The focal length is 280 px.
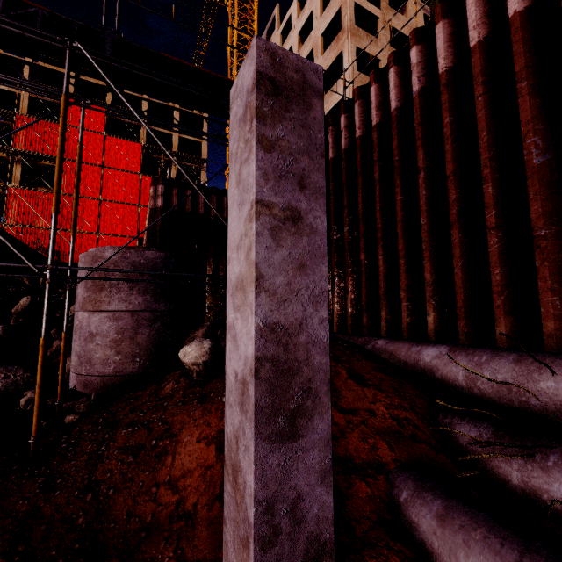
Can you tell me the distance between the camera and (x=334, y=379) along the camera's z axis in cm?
402

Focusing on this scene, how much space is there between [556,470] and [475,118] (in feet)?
14.5

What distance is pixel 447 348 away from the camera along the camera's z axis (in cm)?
379

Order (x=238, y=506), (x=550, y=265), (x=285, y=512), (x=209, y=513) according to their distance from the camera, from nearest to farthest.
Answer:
(x=285, y=512) → (x=238, y=506) → (x=209, y=513) → (x=550, y=265)

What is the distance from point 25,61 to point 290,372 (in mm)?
8289

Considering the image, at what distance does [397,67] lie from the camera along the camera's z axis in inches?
219

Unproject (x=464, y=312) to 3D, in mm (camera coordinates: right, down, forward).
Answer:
(2731, 463, 4172)

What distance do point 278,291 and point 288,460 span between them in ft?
3.62

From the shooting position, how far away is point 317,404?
197 cm

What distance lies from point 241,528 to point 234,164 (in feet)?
8.68

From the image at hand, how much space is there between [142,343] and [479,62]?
27.1ft

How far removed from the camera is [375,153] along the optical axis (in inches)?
233

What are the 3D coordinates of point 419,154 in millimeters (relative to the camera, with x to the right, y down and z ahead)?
(2447, -2230, 4973)

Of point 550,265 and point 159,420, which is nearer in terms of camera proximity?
point 550,265

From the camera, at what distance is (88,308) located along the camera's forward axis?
22.4ft

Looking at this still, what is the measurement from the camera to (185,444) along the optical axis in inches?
147

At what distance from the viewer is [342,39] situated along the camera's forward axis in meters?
22.5

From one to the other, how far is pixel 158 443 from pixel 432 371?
12.8ft

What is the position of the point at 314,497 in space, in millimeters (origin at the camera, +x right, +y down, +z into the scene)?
(227, 1450, 1883)

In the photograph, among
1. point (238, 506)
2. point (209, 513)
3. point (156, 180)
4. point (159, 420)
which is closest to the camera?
point (238, 506)

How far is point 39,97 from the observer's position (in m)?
32.4

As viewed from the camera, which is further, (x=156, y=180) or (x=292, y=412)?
(x=156, y=180)

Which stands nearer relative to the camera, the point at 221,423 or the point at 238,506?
the point at 238,506
